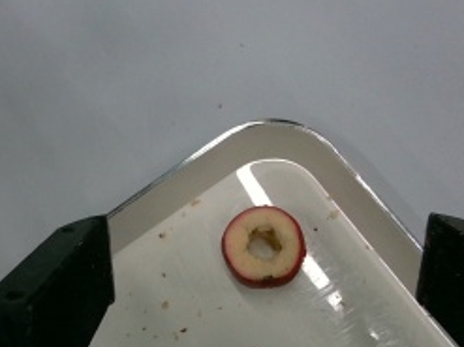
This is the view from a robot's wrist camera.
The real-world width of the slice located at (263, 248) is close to 2.8 centimeters.
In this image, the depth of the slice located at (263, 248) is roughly 14.8 centimeters.
